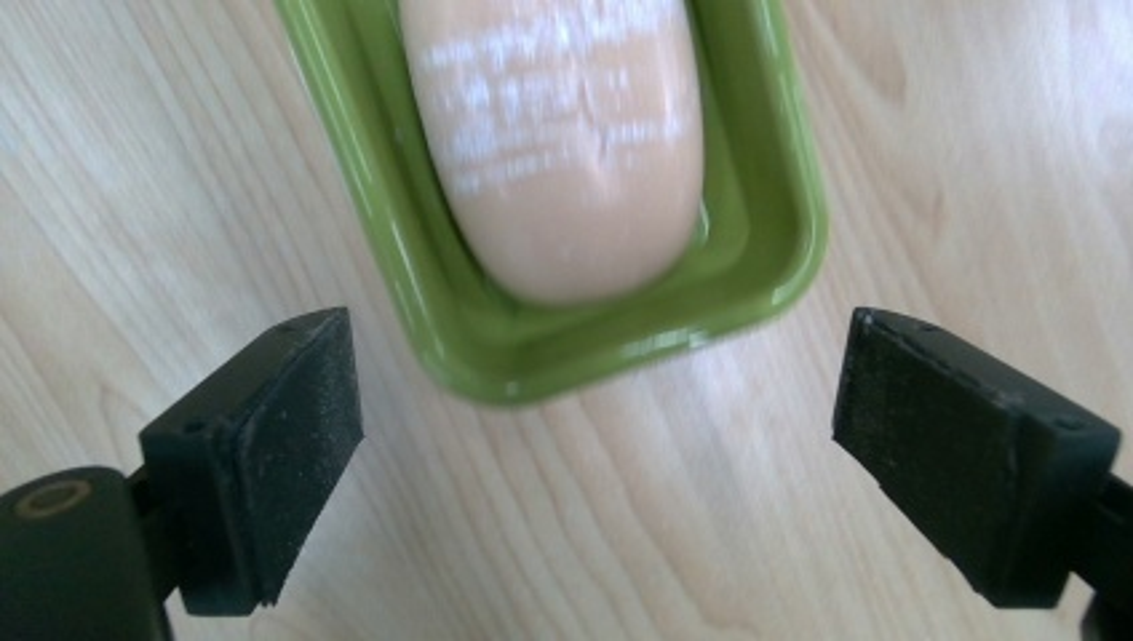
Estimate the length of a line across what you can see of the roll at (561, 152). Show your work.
Physical span ≈ 5.3 cm
Opposite edges: (431, 152), (701, 152)
Span in the image = 701 − 431 = 270 px
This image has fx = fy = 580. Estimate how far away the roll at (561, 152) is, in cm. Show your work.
Depth = focal length × physical span ÷ span in the image = 580 × 5.3 ÷ 270 = 11.4 cm
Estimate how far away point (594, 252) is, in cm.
11.5
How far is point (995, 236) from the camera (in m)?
0.17
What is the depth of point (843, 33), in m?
0.15
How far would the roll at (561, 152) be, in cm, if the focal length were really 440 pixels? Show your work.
Depth = focal length × physical span ÷ span in the image = 440 × 5.3 ÷ 270 = 8.6 cm
